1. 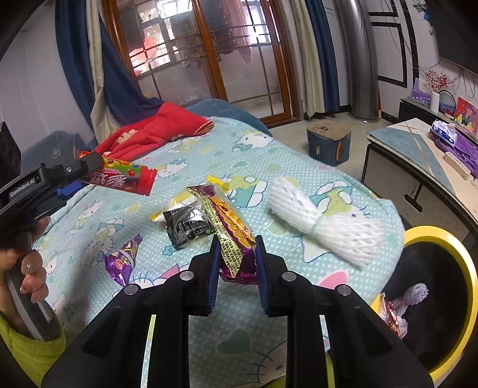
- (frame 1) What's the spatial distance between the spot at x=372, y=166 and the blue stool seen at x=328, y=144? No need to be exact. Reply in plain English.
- approx 0.46 metres
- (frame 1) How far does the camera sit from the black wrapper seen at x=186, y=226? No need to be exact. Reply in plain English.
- It's roughly 0.21 metres from the lens.
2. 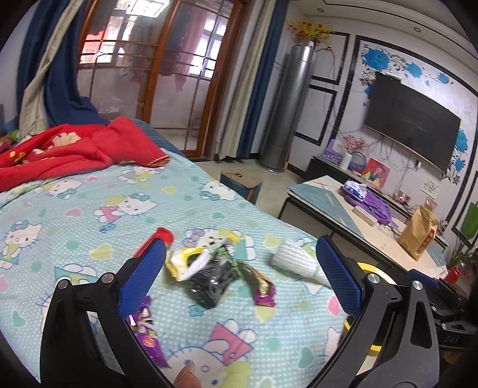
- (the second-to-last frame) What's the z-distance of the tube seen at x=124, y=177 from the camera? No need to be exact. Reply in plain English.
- Estimated at 0.17 metres.
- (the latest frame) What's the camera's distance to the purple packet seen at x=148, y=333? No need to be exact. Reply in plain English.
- It's roughly 0.12 metres from the lens.
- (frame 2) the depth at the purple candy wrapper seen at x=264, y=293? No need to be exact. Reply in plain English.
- Looks like 0.20 metres.
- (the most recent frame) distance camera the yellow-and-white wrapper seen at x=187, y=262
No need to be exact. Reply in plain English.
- That's 0.21 metres.
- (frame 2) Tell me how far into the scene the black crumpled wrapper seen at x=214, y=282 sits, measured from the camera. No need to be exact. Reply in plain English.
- I'd estimate 0.19 metres.
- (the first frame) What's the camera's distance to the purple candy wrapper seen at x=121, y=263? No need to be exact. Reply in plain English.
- I'd estimate 0.19 metres.
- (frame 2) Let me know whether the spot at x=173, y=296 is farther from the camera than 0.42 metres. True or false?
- False.
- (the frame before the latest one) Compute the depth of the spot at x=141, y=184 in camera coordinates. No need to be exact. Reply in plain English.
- Somewhere near 0.18 metres.
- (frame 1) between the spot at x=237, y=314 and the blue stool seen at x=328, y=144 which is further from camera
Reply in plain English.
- The blue stool seen at x=328, y=144, it's more distant.
